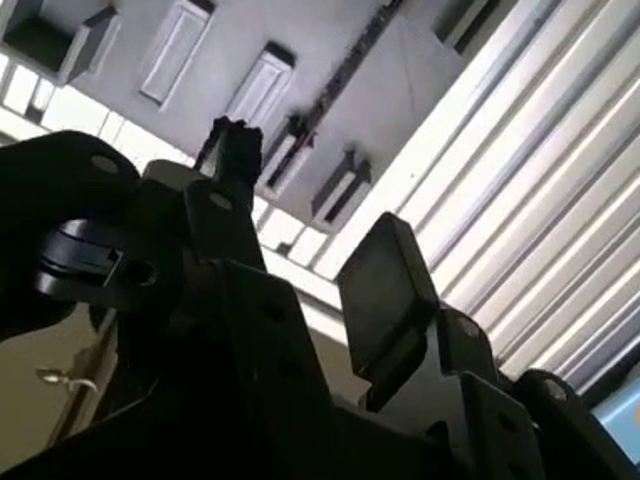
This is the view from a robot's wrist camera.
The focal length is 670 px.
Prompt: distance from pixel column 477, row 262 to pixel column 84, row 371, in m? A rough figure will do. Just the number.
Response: 0.35

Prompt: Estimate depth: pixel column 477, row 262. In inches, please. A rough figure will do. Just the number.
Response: 16

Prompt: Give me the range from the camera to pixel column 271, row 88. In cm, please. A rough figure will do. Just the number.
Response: 33

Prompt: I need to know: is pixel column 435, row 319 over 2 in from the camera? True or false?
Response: True

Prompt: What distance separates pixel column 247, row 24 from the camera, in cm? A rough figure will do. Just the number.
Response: 32

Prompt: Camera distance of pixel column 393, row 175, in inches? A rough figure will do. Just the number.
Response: 14

